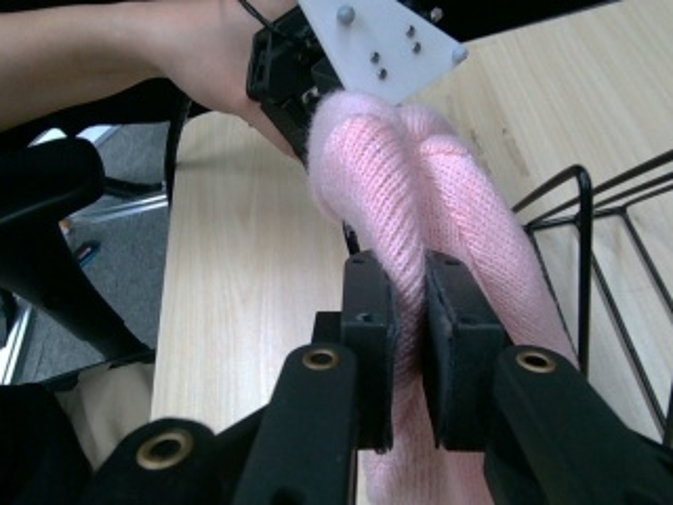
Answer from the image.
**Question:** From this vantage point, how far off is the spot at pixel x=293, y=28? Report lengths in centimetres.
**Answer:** about 20.8 centimetres

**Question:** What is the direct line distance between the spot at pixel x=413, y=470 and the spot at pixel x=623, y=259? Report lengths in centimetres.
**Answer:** about 25.6 centimetres

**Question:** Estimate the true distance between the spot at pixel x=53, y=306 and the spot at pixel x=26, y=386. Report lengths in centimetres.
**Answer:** about 9.4 centimetres

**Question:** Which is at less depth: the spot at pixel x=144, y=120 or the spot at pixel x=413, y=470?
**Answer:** the spot at pixel x=413, y=470

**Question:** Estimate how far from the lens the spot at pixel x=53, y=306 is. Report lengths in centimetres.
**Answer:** about 49.8 centimetres

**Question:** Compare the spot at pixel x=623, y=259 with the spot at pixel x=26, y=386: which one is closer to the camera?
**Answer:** the spot at pixel x=623, y=259

